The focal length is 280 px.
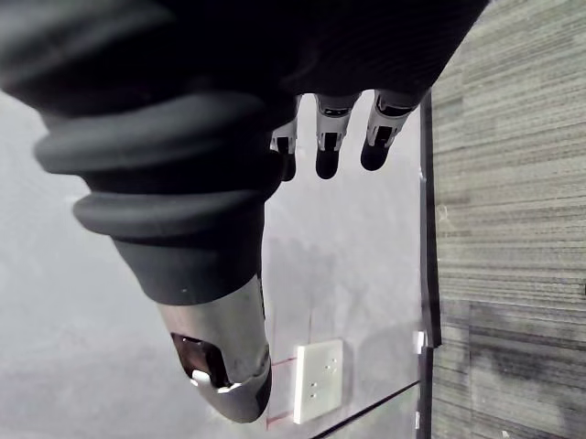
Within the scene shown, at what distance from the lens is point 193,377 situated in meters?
0.073

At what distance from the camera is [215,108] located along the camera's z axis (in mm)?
46

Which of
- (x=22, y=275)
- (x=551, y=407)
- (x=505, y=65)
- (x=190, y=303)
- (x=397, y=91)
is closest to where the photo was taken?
(x=190, y=303)

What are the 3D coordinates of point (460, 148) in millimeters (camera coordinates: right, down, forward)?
(411, -191, 652)

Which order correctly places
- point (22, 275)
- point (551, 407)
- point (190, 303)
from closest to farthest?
point (190, 303), point (22, 275), point (551, 407)

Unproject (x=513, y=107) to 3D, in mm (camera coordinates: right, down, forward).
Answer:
(486, -262, 586)

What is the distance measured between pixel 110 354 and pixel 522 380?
2.207 feet

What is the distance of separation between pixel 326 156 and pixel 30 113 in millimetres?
195

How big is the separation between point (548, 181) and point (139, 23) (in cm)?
71.9

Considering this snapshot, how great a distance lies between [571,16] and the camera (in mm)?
526

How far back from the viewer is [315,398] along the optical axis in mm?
349

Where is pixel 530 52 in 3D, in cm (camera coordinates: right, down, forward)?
(52.1, -37.8, 57.5)

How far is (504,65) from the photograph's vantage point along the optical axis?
608mm

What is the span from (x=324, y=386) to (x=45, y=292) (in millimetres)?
325

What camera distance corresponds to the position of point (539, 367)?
1.610 ft

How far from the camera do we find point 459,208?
0.634 meters

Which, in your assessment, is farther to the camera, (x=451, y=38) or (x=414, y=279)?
(x=414, y=279)

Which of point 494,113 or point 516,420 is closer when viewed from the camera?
point 516,420

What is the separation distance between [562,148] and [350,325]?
0.533 meters

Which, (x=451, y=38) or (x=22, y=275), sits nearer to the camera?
(x=451, y=38)

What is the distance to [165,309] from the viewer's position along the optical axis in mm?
65

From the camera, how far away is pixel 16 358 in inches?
6.34

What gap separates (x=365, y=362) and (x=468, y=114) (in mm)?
608
